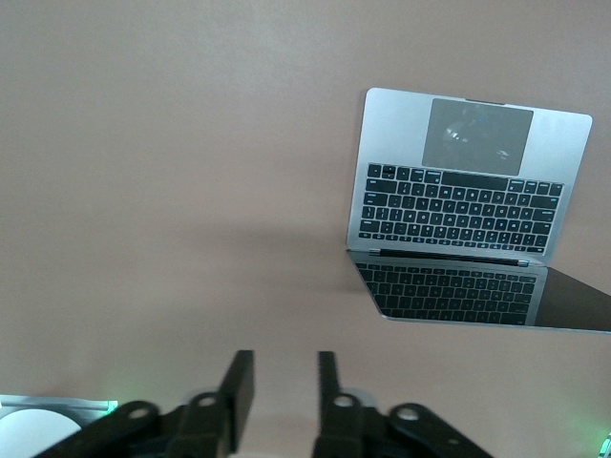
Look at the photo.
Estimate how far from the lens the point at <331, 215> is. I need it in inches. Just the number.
19.6
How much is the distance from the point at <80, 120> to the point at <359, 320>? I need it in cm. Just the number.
45.0
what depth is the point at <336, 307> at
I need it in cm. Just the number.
53.4
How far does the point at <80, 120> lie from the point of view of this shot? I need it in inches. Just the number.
17.5
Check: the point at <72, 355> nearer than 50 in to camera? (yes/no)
Yes
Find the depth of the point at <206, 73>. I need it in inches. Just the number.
17.3
